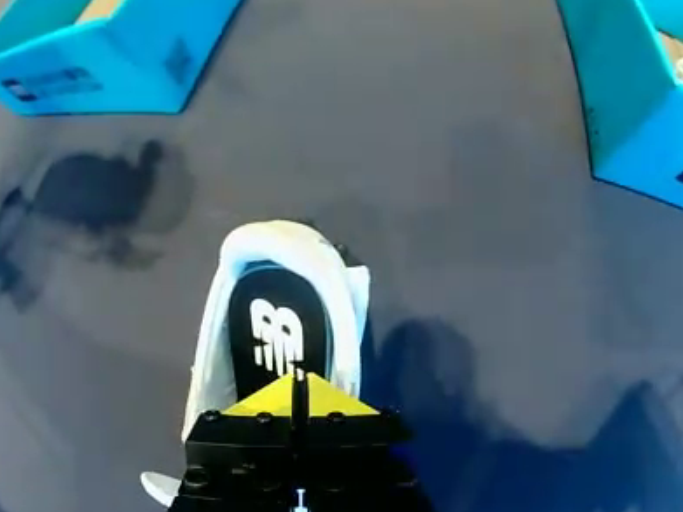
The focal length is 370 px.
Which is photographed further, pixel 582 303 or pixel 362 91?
pixel 362 91

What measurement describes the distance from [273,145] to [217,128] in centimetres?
6.5

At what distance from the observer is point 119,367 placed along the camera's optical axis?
277 mm

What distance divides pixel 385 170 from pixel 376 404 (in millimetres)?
183

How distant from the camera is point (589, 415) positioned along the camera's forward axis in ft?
0.75

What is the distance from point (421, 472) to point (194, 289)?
23.3 centimetres

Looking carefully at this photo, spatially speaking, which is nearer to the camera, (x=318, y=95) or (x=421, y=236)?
(x=421, y=236)

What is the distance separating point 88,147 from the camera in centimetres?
34.4

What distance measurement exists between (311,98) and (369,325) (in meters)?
0.21

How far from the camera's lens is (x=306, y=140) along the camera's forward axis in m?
0.31

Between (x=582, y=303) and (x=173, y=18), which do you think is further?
(x=173, y=18)

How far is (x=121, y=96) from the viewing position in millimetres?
315

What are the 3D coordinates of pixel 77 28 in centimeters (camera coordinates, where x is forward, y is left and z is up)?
(20.6, 21.8, 19.3)

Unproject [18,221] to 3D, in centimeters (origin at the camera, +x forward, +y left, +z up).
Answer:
(33.5, 41.1, 4.1)

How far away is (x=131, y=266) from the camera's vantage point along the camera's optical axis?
0.983ft

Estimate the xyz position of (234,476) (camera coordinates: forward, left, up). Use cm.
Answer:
(6.7, 2.2, -4.8)

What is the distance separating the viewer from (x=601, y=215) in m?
0.27

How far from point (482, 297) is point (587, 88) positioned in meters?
0.24

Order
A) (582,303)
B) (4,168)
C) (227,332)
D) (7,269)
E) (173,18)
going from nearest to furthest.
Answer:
1. (227,332)
2. (582,303)
3. (173,18)
4. (7,269)
5. (4,168)

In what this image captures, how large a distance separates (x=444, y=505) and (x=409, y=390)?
0.10 metres

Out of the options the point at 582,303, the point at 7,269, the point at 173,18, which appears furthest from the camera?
the point at 7,269

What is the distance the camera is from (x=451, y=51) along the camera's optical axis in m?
0.32

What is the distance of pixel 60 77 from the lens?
10.99 inches
